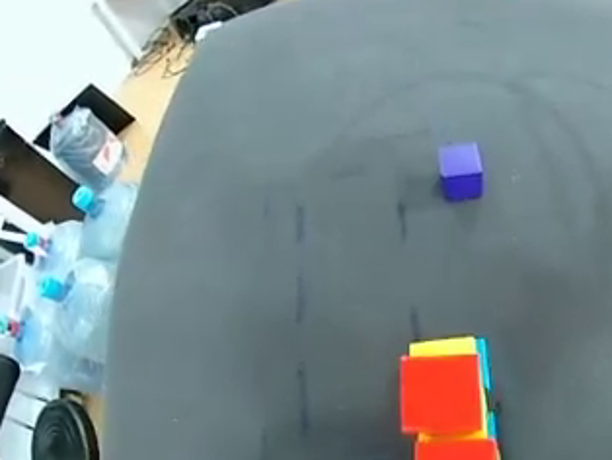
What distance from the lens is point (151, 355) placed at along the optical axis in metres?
0.343

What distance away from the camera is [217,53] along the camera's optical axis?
1.898ft

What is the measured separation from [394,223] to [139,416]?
0.274 m

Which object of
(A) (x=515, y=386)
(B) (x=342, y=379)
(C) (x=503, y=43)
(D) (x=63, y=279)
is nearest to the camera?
(A) (x=515, y=386)

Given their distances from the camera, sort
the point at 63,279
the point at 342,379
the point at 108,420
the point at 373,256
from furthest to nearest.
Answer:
the point at 63,279, the point at 108,420, the point at 373,256, the point at 342,379

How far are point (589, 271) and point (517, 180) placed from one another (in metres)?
0.095

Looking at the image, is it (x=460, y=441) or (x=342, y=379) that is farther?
(x=342, y=379)

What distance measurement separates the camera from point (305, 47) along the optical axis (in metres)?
0.496

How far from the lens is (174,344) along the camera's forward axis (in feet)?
1.111

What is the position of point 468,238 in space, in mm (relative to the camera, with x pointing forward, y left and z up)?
(286, -118, -4)

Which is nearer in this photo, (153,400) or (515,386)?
(515,386)

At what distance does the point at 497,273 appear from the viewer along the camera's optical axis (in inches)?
10.39

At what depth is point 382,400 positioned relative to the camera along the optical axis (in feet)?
0.819

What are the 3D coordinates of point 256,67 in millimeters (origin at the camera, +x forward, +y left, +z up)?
(510, 74, 214)

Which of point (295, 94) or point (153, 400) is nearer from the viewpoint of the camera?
point (153, 400)

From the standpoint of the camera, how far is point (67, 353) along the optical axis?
1025 millimetres

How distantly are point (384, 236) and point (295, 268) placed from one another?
75mm

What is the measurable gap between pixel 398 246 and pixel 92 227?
1118 mm

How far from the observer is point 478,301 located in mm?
259

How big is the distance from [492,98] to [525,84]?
4.2cm

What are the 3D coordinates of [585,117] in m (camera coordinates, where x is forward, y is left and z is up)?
(0.308, -0.243, 0.121)

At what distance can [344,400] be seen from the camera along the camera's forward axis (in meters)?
0.260

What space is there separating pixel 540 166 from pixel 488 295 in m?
0.126
